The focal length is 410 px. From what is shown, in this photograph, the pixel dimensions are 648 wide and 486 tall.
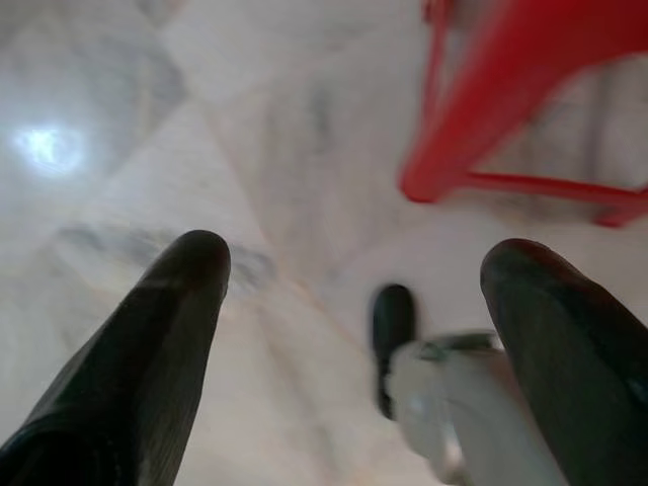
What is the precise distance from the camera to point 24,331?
687 mm

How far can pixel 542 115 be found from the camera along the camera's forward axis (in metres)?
0.685

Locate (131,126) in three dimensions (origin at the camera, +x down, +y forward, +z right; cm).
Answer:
(-19.7, 68.7, -33.1)

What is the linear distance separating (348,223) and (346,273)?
0.078m

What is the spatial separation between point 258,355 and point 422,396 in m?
0.411

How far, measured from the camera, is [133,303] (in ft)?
0.226

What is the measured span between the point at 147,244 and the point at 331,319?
1.068ft

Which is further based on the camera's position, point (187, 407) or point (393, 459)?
point (393, 459)

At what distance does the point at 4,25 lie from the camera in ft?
2.645

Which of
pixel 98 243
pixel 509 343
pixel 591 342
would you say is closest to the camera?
pixel 591 342

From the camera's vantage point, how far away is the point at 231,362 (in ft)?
2.116

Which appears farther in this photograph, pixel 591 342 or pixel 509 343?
pixel 509 343

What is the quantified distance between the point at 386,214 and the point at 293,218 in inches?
5.73

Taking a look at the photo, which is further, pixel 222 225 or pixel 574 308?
pixel 222 225

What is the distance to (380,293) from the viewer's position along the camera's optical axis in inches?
24.45

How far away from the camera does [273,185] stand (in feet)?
2.141

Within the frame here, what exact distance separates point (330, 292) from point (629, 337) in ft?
1.887

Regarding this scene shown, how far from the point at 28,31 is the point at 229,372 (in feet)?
2.511

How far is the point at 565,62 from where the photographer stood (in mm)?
231

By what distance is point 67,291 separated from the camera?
681 mm

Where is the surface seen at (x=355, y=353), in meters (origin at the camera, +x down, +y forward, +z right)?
(0.170, 0.625, 0.044)

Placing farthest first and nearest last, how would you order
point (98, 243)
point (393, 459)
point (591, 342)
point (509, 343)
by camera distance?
1. point (98, 243)
2. point (393, 459)
3. point (509, 343)
4. point (591, 342)

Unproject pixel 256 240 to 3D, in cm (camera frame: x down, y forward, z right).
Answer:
(-0.3, 65.1, -11.1)
